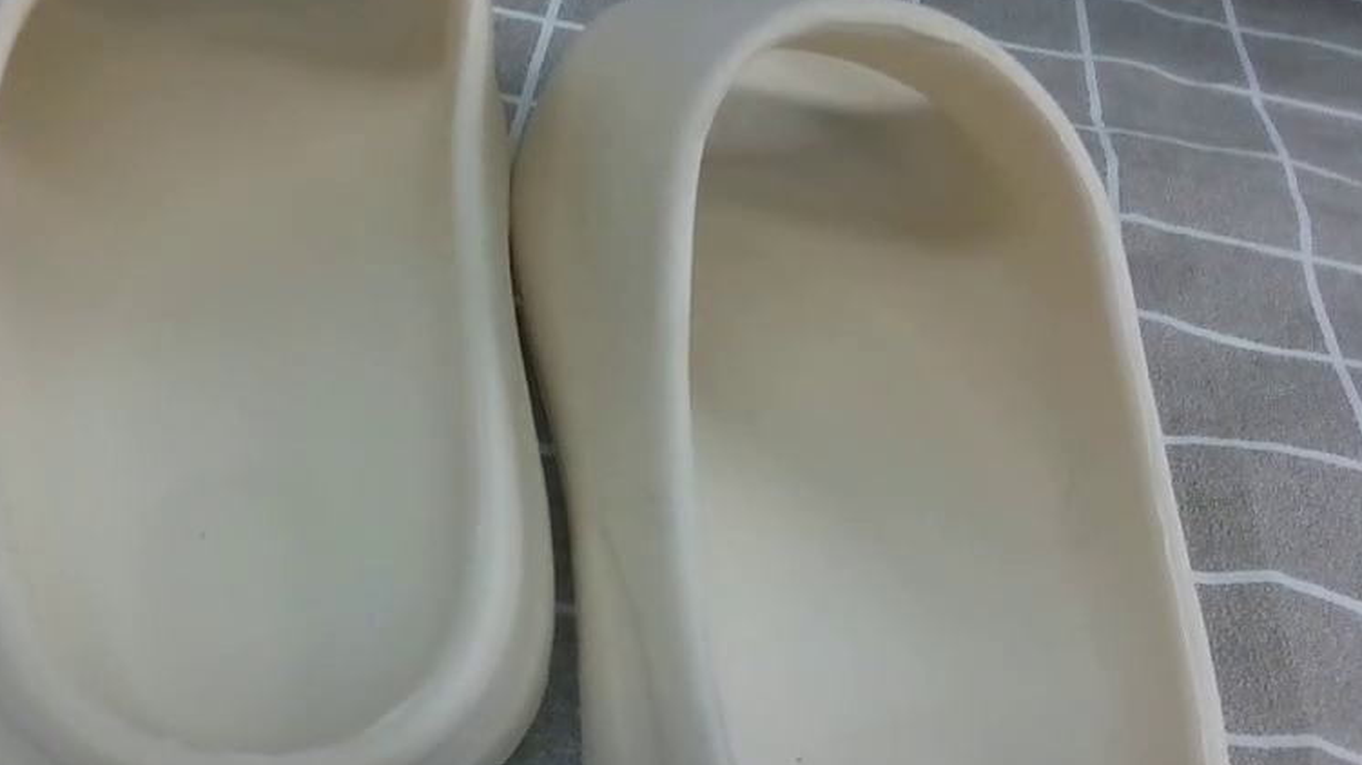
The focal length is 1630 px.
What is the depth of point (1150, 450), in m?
0.262
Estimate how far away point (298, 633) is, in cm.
24.2
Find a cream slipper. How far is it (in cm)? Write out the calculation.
Location: (887, 548)
Edge pixels: (579, 616), (1183, 537)
Apparent size = sqrt((1183 - 579)^2 + (616 - 537)^2) = 609 px
Actual size ≈ 9.5 cm
Depth = focal length * actual size / apparent size = 1630 * 9.5 / 609 = 25.4 cm
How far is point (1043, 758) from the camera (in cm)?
24.5
